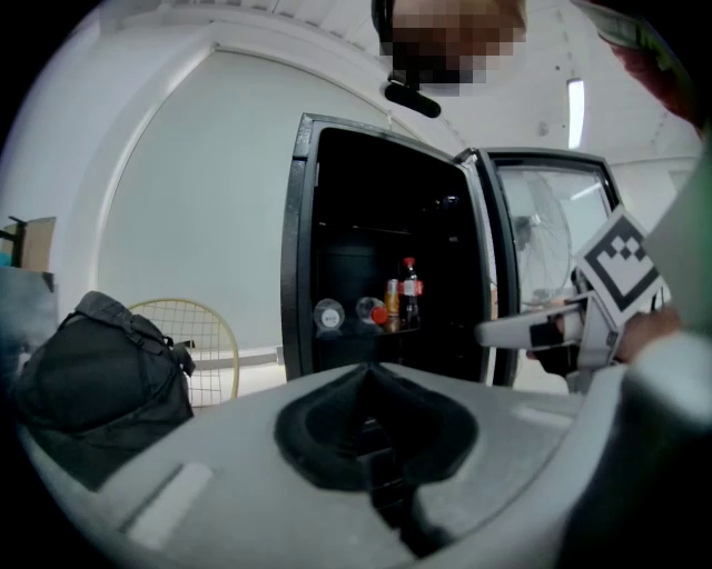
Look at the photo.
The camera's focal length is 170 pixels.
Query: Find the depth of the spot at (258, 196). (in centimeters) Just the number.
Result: 68.4
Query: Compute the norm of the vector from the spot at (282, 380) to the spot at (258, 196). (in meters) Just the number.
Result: 0.831
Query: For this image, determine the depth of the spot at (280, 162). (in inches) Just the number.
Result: 29.3
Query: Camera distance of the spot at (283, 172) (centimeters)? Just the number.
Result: 75.3
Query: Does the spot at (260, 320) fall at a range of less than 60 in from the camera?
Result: yep
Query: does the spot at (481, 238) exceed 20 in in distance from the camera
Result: nope
